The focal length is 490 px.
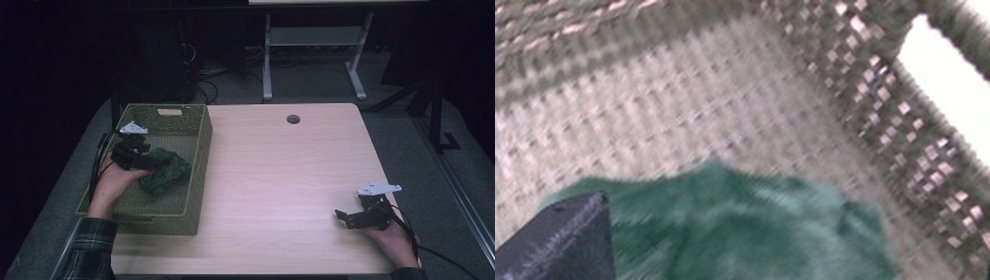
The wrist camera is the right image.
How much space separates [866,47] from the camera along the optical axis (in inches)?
8.84

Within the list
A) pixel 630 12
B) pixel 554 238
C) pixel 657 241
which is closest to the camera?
pixel 554 238

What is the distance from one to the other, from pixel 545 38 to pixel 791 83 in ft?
0.488

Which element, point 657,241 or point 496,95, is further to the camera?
point 496,95

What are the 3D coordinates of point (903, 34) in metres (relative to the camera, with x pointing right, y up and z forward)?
(0.064, 0.042, 0.196)

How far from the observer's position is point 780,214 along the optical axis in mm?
169

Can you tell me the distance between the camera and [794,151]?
260 mm

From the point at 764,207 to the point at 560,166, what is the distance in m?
0.137

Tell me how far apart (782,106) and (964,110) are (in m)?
0.104

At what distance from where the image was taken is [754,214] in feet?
0.542

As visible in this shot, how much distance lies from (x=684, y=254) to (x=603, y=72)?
16.9 centimetres

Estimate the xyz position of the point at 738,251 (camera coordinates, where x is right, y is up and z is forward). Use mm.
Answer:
(-1, -36, 152)

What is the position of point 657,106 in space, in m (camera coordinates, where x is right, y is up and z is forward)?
(-0.047, 0.018, 0.277)

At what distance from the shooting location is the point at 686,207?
17.0 cm

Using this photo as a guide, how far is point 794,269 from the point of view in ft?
0.497

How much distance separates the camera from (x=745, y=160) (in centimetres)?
25.8

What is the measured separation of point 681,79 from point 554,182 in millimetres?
90

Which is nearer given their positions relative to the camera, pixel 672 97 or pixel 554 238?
pixel 554 238

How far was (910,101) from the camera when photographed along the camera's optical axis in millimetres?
209

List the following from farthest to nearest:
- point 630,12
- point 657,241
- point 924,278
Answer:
point 630,12 > point 924,278 > point 657,241

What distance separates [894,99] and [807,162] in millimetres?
59

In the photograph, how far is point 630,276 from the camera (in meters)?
0.151

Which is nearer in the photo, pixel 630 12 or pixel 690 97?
pixel 690 97
